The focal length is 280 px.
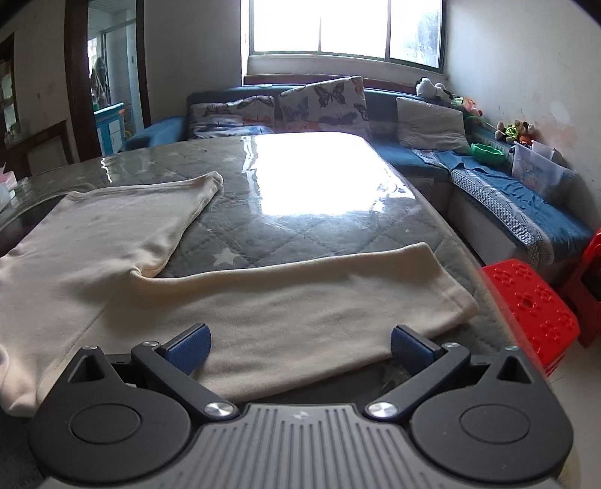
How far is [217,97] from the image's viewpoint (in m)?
1.693

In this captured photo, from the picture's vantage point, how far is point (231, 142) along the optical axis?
51.0cm

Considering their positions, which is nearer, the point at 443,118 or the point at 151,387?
the point at 151,387

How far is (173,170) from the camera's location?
0.394 m

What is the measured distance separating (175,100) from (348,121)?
1.325 meters

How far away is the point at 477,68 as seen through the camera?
5.555 feet

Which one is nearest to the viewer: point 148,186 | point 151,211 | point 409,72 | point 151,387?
point 151,387

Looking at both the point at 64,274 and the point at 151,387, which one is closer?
the point at 151,387

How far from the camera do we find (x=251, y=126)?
162.9 centimetres

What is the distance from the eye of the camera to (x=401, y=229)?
0.258m

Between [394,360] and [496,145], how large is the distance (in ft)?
7.142

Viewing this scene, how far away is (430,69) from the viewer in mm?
2218

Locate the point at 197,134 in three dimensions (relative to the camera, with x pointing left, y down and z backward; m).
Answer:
(0.656, -0.804, -1.562)

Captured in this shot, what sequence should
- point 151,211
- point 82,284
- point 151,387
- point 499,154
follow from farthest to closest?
point 499,154
point 151,211
point 82,284
point 151,387

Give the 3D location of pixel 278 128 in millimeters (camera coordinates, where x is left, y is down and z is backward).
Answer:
(154, -912, -1765)

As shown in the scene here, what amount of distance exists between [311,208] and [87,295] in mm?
226

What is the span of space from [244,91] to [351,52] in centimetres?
135.8

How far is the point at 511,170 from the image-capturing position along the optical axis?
4.607ft

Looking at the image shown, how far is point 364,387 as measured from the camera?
0.443 ft

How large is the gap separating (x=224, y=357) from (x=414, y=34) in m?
3.300

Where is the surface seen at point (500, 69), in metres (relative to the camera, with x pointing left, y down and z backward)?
(-1.631, -1.561, -1.415)

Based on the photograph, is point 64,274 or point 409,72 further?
point 409,72

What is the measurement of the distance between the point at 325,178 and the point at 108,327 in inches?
11.80
